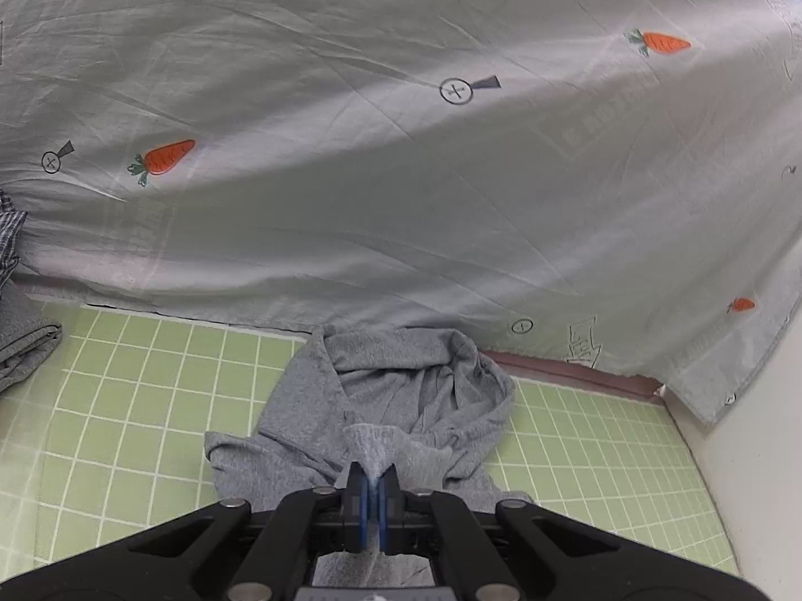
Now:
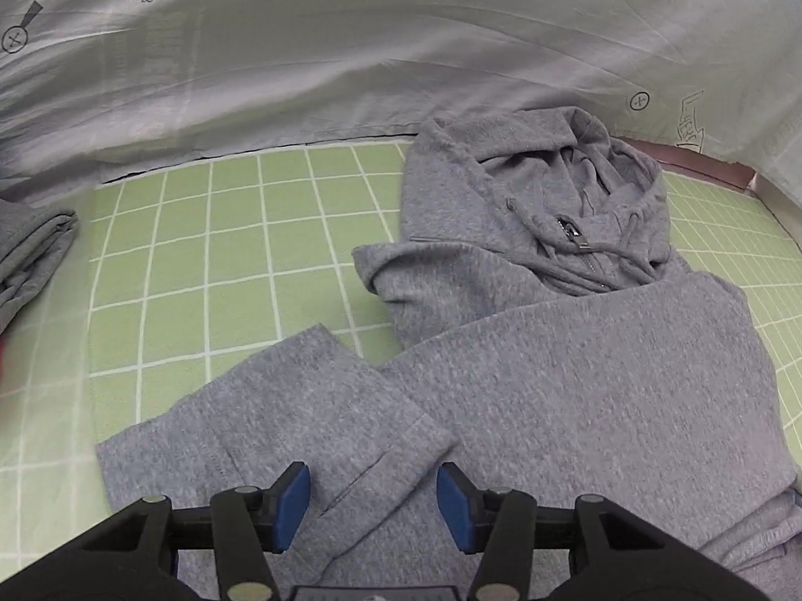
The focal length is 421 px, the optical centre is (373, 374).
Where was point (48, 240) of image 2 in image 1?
[39, 341]
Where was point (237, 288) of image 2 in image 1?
[143, 431]
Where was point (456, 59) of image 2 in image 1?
[358, 280]
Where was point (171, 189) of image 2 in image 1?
[128, 333]
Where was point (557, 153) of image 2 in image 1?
[420, 370]
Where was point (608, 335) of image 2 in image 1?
hidden
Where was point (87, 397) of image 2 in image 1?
[40, 465]
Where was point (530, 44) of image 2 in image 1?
[425, 273]
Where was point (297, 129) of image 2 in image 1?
[226, 311]
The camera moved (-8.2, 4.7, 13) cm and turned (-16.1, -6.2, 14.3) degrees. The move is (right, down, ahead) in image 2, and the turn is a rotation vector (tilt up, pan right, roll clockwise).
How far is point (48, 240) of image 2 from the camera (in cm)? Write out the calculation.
Same point in image 1: (39, 341)
Lens distortion: too large to triangulate
Depth by eye ~ 22.0 cm
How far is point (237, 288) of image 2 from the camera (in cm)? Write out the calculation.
Same point in image 1: (143, 431)
Lens distortion: too large to triangulate
Depth by eye ~ 22.6 cm
